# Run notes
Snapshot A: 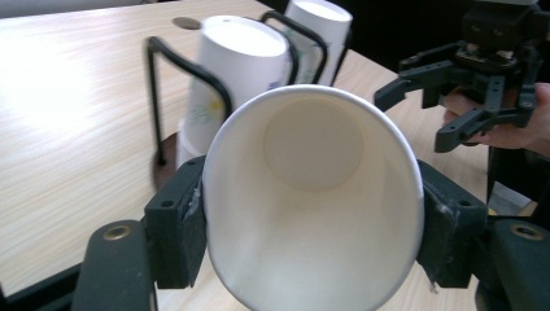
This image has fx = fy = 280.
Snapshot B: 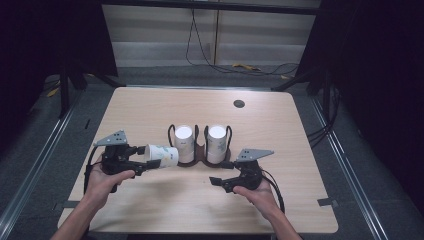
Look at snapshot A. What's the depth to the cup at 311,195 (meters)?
roughly 0.121m

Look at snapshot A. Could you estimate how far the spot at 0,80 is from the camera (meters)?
roughly 0.273m

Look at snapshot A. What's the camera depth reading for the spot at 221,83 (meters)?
roughly 0.143m

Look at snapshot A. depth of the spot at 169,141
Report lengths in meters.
roughly 0.261m

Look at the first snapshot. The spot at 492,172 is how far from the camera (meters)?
roughly 0.396m

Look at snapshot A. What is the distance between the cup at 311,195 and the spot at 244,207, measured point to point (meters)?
roughly 0.036m

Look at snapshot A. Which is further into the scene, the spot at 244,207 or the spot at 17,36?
the spot at 17,36

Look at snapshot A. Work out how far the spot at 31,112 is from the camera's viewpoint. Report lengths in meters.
roughly 0.256m

